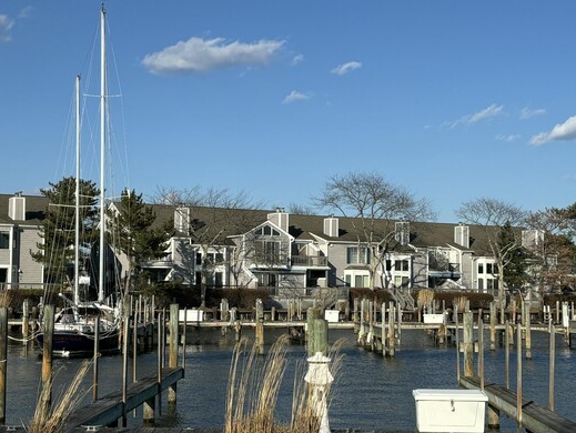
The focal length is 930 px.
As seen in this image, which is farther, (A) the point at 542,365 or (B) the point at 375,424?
(A) the point at 542,365

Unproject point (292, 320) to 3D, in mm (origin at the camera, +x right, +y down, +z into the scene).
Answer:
(307, 7164, 63988)

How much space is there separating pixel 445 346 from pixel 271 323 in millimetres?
11287

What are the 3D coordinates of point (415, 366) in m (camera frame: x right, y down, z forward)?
(6.04, 7.11, 43.79)

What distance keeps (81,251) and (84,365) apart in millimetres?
47151

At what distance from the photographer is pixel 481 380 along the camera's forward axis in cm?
2255

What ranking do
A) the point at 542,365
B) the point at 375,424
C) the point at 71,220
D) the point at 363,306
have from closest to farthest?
the point at 375,424 < the point at 542,365 < the point at 363,306 < the point at 71,220

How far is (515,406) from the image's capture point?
19421mm

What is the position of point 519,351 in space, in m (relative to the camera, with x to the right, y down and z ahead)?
(5.15, 3.00, 20.55)

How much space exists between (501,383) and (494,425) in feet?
39.8

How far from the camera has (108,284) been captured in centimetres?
5376

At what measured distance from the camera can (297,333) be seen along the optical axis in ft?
208

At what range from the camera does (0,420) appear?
21.8 m

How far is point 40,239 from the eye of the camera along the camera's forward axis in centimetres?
7802

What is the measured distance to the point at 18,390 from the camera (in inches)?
1279

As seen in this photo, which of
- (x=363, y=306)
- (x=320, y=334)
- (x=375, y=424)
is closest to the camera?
(x=320, y=334)

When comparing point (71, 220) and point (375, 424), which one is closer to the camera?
point (375, 424)

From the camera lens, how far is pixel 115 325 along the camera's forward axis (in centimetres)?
4823

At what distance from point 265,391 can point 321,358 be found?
1.79 m

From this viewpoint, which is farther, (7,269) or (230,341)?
(7,269)

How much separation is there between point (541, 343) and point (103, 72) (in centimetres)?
3263

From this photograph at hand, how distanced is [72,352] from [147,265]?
3270 cm

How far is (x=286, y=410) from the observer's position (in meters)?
27.1
